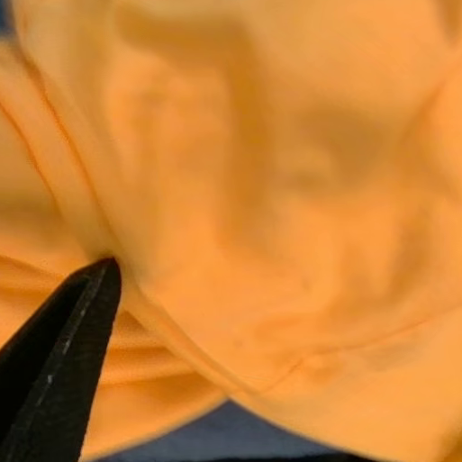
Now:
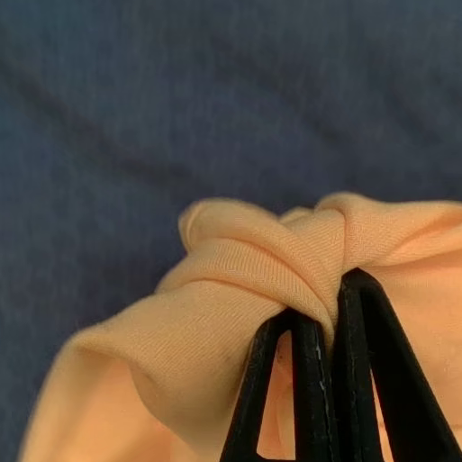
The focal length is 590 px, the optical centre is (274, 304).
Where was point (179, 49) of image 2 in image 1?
out of view
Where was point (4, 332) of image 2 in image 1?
out of view
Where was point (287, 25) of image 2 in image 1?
out of view
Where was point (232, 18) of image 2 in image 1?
out of view
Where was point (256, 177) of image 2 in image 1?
out of view
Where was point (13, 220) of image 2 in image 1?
out of view
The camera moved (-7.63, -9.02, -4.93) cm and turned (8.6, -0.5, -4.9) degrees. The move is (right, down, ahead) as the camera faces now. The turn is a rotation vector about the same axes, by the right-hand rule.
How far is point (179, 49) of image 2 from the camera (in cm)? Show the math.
Same point in image 1: out of view, so can't triangulate
Estimated depth ≈ 16.4 cm
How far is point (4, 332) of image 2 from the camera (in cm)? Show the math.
Same point in image 1: out of view, so can't triangulate
Estimated depth ≈ 16.6 cm
